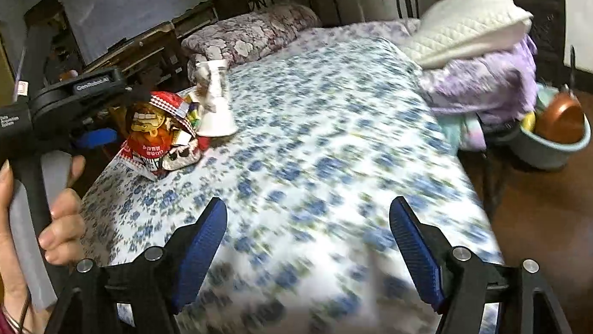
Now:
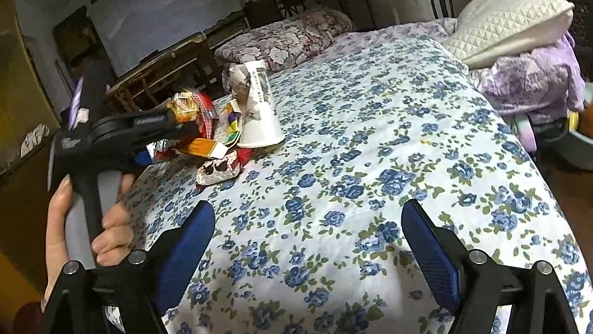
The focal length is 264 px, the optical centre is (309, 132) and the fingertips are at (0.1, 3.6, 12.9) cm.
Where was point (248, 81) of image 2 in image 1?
[209, 78]
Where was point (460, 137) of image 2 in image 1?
[389, 132]
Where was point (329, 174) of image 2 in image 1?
[274, 160]
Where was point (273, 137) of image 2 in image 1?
[229, 128]
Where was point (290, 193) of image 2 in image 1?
[242, 176]
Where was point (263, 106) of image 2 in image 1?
[220, 101]
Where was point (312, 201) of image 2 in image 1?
[259, 183]
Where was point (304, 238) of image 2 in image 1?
[252, 212]
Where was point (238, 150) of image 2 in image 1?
[198, 138]
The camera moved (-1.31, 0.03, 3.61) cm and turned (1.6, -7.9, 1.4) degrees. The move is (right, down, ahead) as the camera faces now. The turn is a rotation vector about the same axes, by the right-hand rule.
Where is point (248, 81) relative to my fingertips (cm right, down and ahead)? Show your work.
Match in image 1: (209, 78)
Lens distortion: small
With the camera's turn undone = (209, 78) rotated by (-1.6, 7.9, -1.4) degrees = (248, 90)
Disparity in y = 90 - 81 = 9 px, too small to triangulate
Depth ≈ 24.5 cm
Right of the camera ≈ -5.8 cm
Down from the camera ≈ -4.9 cm
From the fingertips = (right, down, depth) - fingertips = (-5.8, -4.9, 24.5) - (0.1, 3.6, 12.9) = (-5.9, -8.5, 11.6) cm
Is that point where the fingertips would close? no
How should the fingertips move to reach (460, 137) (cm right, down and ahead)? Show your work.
Match in image 1: (389, 132)
Lens distortion: too large to triangulate
Depth ≈ 17.3 cm
Right of the camera ≈ 11.3 cm
Down from the camera ≈ 0.3 cm
From the fingertips = (right, down, depth) - fingertips = (11.3, 0.3, 17.3) - (0.1, 3.6, 12.9) = (11.2, -3.3, 4.4) cm
Is that point where the fingertips would close? no
